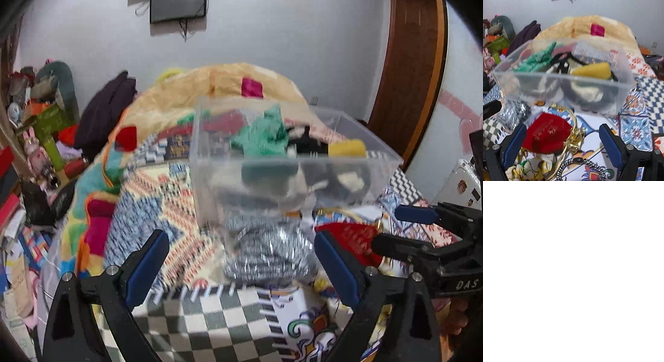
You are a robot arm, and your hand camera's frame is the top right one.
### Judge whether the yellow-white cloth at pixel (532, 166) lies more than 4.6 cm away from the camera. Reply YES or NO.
YES

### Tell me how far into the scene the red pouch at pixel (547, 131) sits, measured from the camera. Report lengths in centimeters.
13.2 cm

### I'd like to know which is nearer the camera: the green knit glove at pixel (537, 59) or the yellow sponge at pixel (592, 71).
the yellow sponge

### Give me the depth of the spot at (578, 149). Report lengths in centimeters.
13.7 cm

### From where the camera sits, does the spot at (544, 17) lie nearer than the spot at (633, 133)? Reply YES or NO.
NO

